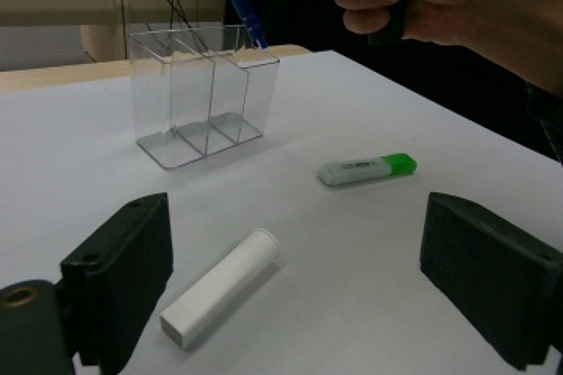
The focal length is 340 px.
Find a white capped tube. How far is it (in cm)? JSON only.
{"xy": [222, 285], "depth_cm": 20.5}
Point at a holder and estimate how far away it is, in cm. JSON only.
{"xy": [207, 97], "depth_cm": 28.6}
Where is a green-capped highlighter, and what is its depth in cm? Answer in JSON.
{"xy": [368, 171], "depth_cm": 34.8}
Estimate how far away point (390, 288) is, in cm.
25.3
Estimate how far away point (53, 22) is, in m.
1.392
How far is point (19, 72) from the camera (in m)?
0.433
